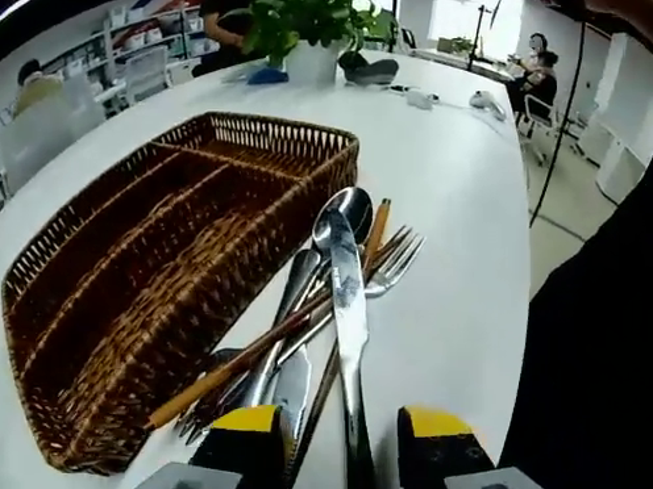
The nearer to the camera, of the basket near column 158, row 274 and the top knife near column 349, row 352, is the top knife.
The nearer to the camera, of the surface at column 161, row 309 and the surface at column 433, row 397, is the surface at column 433, row 397.
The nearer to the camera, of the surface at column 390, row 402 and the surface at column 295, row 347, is the surface at column 390, row 402.
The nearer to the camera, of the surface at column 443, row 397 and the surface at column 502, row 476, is the surface at column 502, row 476.
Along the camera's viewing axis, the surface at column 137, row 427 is 4.2 inches out.
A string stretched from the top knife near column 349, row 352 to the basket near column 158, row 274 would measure 6.4 inches.
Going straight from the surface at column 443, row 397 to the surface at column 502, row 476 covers 4.0 inches.
